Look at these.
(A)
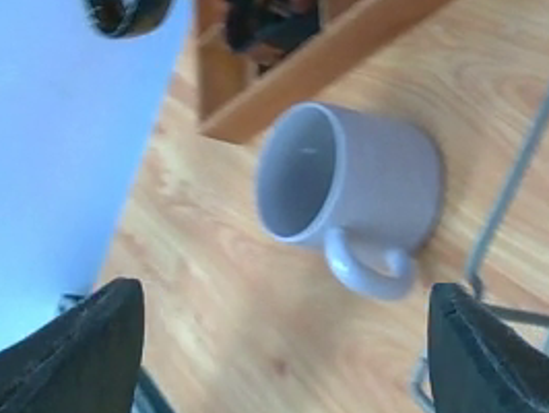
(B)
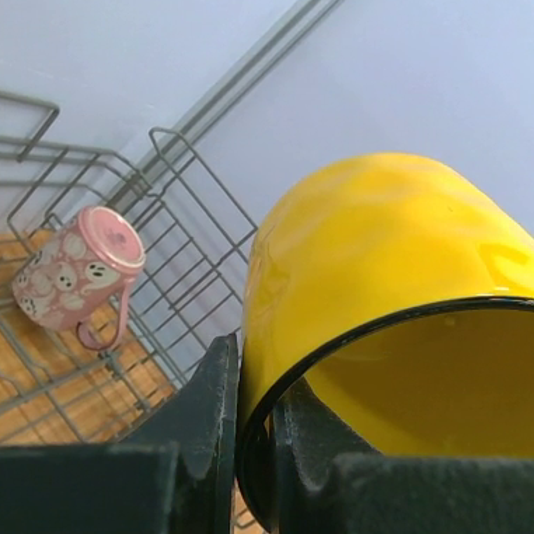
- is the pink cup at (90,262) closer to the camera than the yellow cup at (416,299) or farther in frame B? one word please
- farther
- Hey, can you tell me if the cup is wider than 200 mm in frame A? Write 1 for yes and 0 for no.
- 0
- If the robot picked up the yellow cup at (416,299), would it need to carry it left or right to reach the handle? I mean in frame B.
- left
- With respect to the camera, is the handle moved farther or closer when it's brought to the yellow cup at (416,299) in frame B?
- closer
